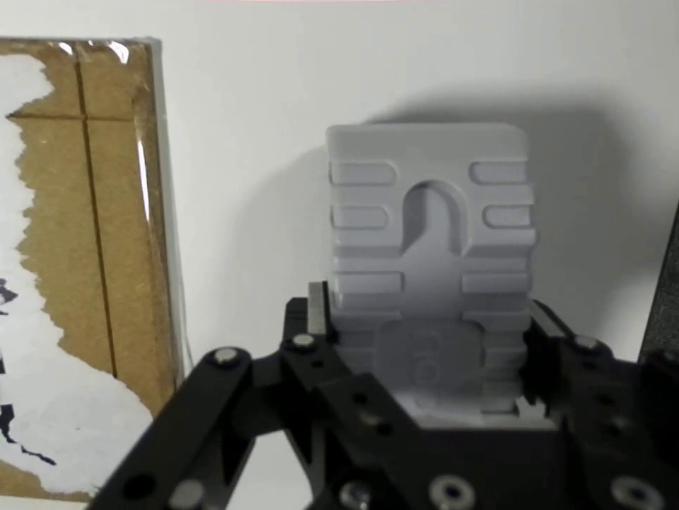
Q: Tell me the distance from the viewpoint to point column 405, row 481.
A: 7.7 centimeters
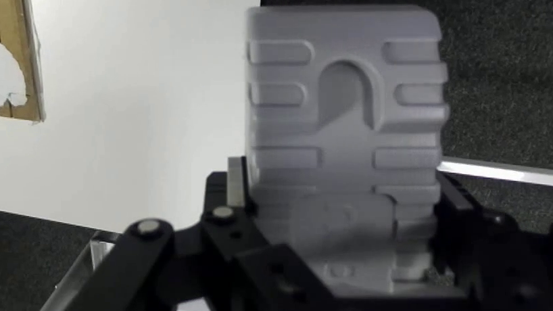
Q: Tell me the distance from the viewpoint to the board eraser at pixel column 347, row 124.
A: 13.5 centimeters
